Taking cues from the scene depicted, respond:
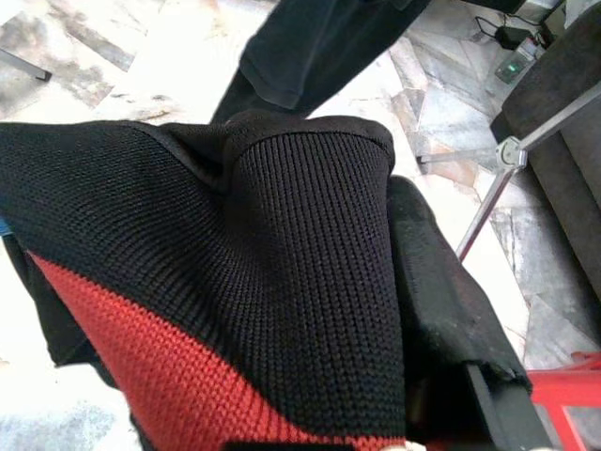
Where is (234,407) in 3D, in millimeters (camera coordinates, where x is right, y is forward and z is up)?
(-11, 62, -31)

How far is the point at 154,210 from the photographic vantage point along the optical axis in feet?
0.23

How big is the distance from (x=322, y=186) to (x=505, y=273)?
121.7cm

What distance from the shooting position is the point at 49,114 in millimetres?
883

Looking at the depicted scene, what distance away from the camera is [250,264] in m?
0.06

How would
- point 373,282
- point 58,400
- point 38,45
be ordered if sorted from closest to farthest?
point 373,282 → point 58,400 → point 38,45

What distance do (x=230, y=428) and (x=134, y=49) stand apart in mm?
1202

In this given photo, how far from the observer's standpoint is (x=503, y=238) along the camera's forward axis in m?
1.18

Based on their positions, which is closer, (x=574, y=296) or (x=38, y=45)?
(x=38, y=45)

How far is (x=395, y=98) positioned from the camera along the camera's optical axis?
1321 mm

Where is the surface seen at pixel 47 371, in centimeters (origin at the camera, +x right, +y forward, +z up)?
(-45.2, 66.7, -27.0)

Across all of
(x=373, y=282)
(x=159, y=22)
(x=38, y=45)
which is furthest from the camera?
(x=159, y=22)

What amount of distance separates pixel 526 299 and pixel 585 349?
0.21 m

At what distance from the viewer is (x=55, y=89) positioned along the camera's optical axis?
0.92 metres

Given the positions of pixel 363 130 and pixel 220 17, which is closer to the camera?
pixel 363 130

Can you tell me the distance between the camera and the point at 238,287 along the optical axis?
0.06 meters

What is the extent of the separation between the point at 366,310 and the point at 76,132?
0.07m

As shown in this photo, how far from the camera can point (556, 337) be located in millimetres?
1064

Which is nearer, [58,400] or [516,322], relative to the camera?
[58,400]

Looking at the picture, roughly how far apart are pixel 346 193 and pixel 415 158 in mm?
1220

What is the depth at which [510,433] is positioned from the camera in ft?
0.23

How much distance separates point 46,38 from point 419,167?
3.593 ft

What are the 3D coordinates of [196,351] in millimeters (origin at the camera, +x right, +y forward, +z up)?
(-17, 62, -22)
